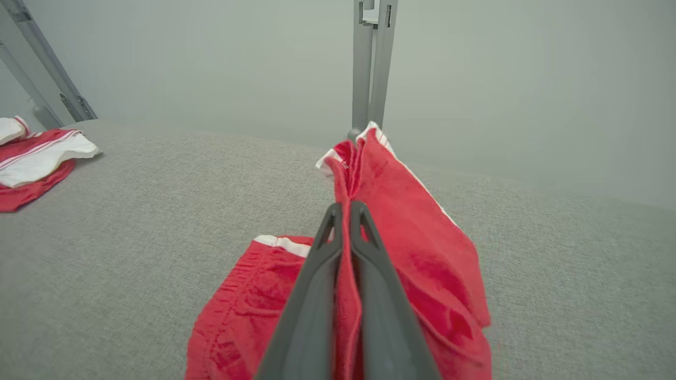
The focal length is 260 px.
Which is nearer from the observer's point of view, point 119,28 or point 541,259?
point 541,259

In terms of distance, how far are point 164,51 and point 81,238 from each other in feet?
2.045

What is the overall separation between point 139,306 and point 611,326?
1.215ft

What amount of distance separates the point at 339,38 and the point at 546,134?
0.465 meters

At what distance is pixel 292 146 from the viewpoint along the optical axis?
15.06 inches

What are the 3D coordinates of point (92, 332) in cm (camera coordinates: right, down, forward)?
(-18.6, 10.9, 18.8)

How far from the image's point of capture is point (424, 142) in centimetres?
61.8

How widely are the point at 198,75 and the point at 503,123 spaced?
0.752 metres

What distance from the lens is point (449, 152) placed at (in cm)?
61.6

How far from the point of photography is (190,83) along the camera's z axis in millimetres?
715

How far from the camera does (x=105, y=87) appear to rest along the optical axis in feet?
2.707

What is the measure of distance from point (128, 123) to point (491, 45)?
2.138 feet

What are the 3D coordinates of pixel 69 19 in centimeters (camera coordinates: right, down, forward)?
(-75.9, -48.0, 68.5)

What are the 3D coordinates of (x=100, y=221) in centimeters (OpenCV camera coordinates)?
(-24.9, 3.5, 26.5)

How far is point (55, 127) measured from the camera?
856 mm

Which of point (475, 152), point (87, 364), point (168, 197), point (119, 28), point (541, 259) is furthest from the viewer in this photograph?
point (119, 28)

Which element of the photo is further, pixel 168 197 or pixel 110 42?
pixel 110 42

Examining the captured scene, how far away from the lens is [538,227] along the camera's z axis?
0.265 meters

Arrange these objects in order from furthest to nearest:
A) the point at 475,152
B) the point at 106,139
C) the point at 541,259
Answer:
the point at 475,152 > the point at 106,139 > the point at 541,259

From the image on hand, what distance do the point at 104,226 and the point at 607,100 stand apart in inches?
30.50

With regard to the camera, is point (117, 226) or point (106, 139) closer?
point (117, 226)

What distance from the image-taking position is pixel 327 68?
22.81 inches

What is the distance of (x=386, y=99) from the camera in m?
0.578
